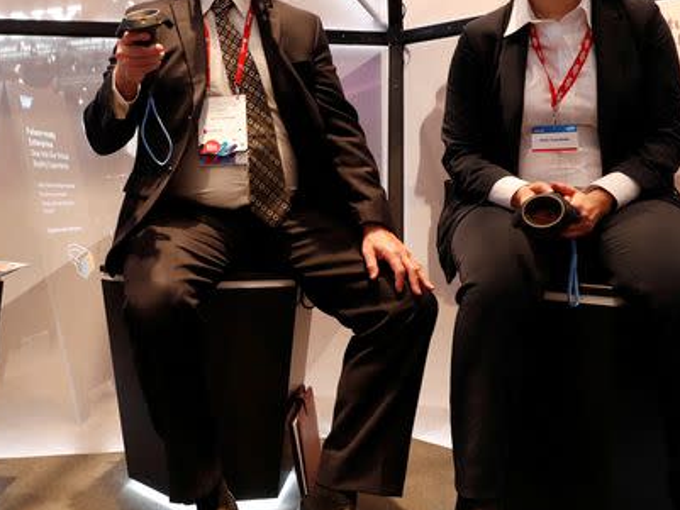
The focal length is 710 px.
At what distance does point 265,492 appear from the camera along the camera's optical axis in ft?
6.57

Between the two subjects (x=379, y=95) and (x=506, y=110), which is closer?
(x=506, y=110)

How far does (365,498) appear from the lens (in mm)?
2122

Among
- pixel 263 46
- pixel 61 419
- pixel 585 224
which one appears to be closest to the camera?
pixel 585 224

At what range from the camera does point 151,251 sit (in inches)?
67.1

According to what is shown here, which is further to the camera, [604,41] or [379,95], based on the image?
[379,95]

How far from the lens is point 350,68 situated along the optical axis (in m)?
2.84

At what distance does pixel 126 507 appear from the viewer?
1.99m

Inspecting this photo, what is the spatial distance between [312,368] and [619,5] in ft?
5.54

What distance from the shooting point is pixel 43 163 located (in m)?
2.48

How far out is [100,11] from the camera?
2503mm

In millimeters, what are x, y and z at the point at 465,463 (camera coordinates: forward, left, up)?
(1598, -266, -455)

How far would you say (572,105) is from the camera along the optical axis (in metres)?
1.86

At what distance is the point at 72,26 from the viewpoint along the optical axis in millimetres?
2451

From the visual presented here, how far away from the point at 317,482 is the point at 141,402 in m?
0.58

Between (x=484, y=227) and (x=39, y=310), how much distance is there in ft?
5.46

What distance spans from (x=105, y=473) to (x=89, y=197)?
1.00m

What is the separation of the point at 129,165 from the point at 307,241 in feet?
3.53

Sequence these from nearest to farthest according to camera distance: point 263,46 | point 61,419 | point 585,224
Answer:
1. point 585,224
2. point 263,46
3. point 61,419

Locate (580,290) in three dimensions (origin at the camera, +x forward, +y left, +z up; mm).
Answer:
(1692, -538, -80)

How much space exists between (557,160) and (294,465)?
3.73 feet

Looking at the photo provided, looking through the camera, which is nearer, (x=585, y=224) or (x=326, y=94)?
(x=585, y=224)

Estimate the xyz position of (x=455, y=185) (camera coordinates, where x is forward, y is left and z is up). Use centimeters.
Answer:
(197, -30, 19)
